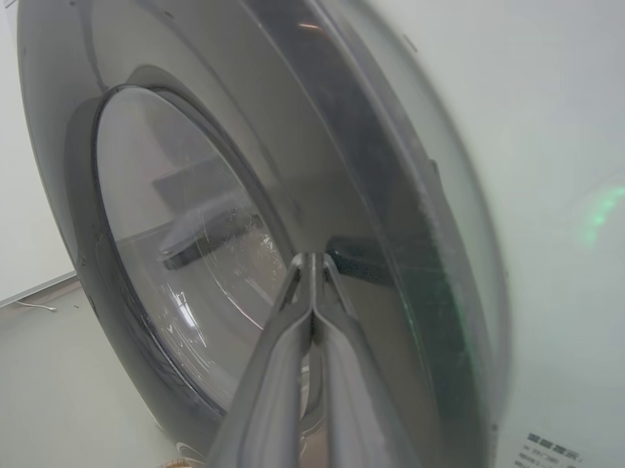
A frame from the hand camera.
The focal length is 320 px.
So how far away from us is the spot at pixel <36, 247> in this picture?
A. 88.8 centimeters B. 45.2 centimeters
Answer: A
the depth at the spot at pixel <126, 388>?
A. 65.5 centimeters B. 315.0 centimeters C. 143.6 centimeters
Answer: A
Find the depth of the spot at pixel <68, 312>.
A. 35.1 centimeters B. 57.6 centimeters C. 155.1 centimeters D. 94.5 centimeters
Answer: D
